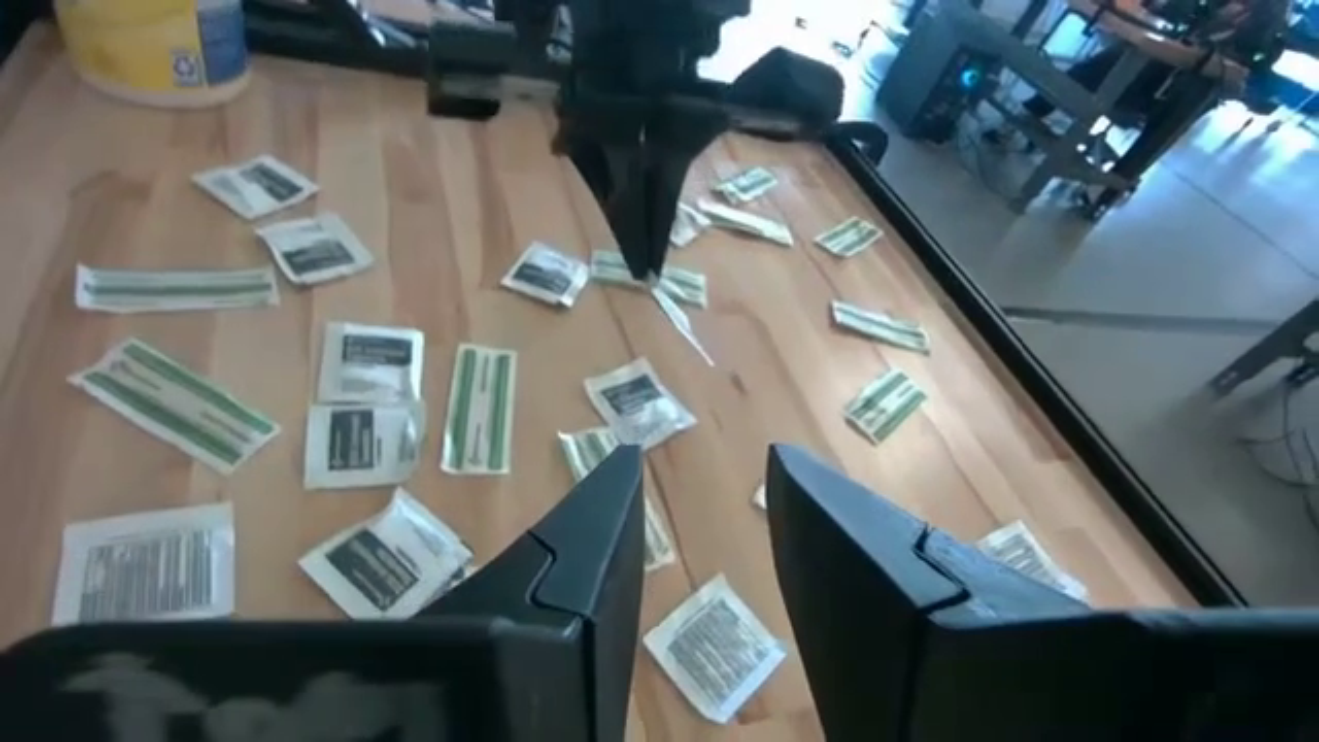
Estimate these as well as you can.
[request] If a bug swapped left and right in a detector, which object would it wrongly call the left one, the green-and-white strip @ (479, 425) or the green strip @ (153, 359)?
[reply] The green-and-white strip.
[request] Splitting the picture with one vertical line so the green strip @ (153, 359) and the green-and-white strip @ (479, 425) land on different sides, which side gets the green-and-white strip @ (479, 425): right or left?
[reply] Right.
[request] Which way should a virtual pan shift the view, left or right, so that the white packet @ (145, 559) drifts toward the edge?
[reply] Right.
